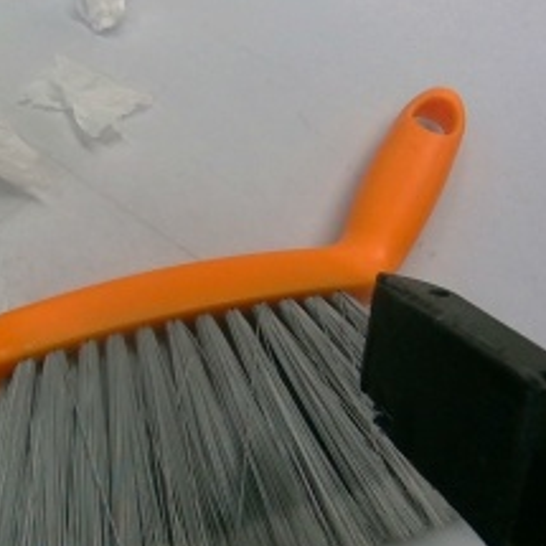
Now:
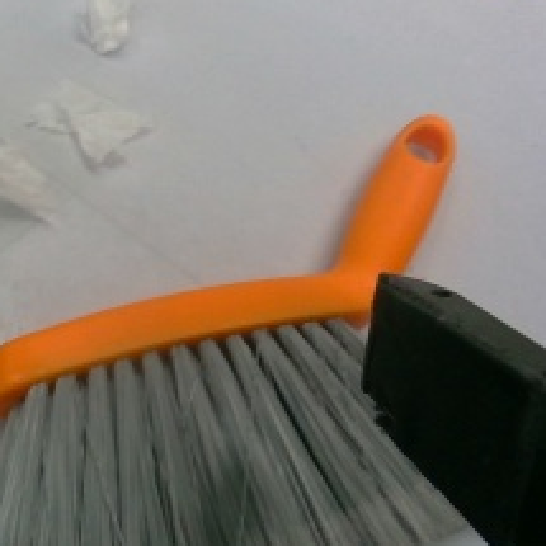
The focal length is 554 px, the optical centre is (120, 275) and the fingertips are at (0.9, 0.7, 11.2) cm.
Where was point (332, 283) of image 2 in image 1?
[337, 257]
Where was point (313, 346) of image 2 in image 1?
[316, 321]
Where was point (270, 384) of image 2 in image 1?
[271, 360]
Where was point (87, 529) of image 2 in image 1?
[75, 511]
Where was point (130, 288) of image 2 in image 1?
[126, 264]
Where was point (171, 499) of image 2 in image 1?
[165, 479]
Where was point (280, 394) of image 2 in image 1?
[282, 371]
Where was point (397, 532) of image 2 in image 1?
[407, 513]
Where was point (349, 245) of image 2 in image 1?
[354, 218]
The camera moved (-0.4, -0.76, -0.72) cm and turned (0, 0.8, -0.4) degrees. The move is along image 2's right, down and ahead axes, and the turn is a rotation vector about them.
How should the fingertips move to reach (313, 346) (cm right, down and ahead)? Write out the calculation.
Match in image 1: (316, 321)
Lens distortion: small
Without the rotation = (316, 321) rotated by (0, -0.8, 0.4) degrees = (307, 322)
Disparity in y = 322 - 346 = -24 px
Pixels from centre = 322 - 275 = 47 px
Depth = (focal length · move down - pixels from centre · move ahead) / disparity = (554 · (-0.76) - 47 · (-0.72)) / (-24) = (-421.04 - (-33.84)) / (-24) = -387.2 / (-24) = 16.1 cm
Right of the camera = (x - centre x) · depth / focal length = (313 - 120) · 16.1 / 554 = 5.6 cm
Down from the camera = (y - centre y) · depth / focal length = (346 - 275) · 16.1 / 554 = 2.1 cm
Offset = (right, down, depth) - fingertips = (5.6, 2.1, 16.1) - (0.9, 0.7, 11.2) = (4.7, 1.4, 4.9) cm
Would the fingertips close on that exact spot? no
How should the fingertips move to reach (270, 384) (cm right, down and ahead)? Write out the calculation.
Match in image 1: (271, 360)
Lens distortion: small
Without the rotation = (271, 360) rotated by (0, -0.8, 0.4) degrees = (262, 361)
Disparity in y = 361 - 384 = -23 px
Pixels from centre = 361 - 275 = 86 px
Depth = (focal length · move down - pixels from centre · move ahead) / disparity = (554 · (-0.76) - 86 · (-0.72)) / (-23) = (-421.04 - (-61.92)) / (-23) = -359.12 / (-23) = 15.6 cm
Right of the camera = (x - centre x) · depth / focal length = (270 - 120) · 15.6 / 554 = 4.2 cm
Down from the camera = (y - centre y) · depth / focal length = (384 - 275) · 15.6 / 554 = 3.1 cm
Offset = (right, down, depth) - fingertips = (4.2, 3.1, 15.6) - (0.9, 0.7, 11.2) = (3.3, 2.4, 4.4) cm
Would the fingertips close on that exact spot? no
